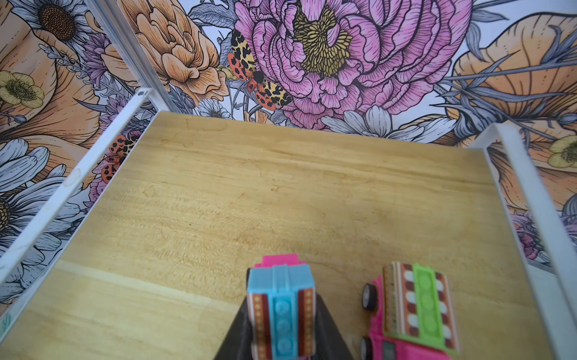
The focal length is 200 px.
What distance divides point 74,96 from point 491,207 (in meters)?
0.726

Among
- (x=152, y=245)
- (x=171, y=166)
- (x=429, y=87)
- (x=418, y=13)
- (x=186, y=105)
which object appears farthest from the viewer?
(x=186, y=105)

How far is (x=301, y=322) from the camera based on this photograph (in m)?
0.076

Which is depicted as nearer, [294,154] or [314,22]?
[294,154]

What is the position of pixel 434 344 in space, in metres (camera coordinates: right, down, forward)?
(0.059, 0.056, 0.078)

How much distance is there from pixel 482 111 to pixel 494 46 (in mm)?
82

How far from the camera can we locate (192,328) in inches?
4.45

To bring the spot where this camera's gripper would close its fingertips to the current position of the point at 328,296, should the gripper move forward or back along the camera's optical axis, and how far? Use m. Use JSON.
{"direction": "forward", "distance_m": 0.023}

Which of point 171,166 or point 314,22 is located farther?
point 314,22

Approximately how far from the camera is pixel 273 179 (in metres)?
0.157

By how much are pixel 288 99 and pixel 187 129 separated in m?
0.290

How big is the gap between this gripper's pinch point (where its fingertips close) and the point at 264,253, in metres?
0.040

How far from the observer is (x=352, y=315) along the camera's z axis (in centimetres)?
11.3

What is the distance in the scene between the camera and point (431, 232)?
0.133 meters

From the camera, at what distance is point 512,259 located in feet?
0.402

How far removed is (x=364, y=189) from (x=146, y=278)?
0.515ft

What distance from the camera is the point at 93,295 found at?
0.123 metres

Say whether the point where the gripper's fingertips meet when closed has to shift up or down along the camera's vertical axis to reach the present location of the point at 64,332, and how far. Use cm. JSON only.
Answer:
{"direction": "down", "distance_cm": 2.6}

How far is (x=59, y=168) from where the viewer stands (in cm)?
47.8

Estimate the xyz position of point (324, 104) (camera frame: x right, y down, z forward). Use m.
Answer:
(0.081, -0.158, 0.397)

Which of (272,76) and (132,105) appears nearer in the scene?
(132,105)

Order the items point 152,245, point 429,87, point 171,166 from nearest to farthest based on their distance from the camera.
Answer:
point 152,245
point 171,166
point 429,87

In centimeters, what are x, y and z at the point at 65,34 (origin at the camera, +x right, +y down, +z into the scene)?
(-44.3, -30.0, 41.3)

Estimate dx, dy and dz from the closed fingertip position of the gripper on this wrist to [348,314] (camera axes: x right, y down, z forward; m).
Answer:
(0.038, 0.014, 0.019)

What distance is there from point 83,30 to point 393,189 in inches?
26.27

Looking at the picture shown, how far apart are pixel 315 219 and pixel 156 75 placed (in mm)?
664

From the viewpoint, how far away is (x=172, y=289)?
0.123m
